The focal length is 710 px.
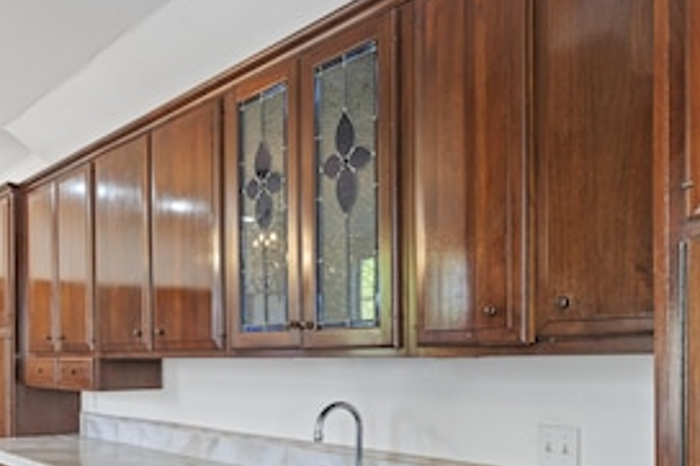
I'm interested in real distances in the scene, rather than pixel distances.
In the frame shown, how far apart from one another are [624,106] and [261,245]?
126 centimetres

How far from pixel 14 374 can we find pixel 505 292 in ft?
10.1

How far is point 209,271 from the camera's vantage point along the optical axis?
2.63m

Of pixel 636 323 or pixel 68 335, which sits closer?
pixel 636 323

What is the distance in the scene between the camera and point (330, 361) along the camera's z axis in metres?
2.63

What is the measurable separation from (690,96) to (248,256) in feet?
5.30

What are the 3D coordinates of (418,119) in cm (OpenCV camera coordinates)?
(17, -28, 199)

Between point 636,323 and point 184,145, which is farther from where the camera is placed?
point 184,145

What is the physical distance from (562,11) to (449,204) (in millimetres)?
492

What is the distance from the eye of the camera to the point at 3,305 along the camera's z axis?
3900mm

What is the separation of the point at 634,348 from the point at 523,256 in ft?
1.05

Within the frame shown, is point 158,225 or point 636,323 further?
point 158,225

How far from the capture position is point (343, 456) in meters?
2.47

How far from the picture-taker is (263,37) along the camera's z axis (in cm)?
282

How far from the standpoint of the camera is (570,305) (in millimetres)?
1620

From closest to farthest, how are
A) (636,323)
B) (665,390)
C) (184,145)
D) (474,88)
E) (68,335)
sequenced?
(665,390) → (636,323) → (474,88) → (184,145) → (68,335)

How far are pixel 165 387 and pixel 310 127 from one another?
1753mm

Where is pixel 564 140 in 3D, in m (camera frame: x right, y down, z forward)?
(0.47, -0.19, 1.69)

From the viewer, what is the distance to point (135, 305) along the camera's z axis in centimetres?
300

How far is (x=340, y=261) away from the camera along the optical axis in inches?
84.9

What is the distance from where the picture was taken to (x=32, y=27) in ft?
10.1

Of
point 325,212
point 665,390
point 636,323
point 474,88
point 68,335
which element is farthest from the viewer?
point 68,335

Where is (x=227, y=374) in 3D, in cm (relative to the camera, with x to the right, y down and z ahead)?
(-55, 64, 308)
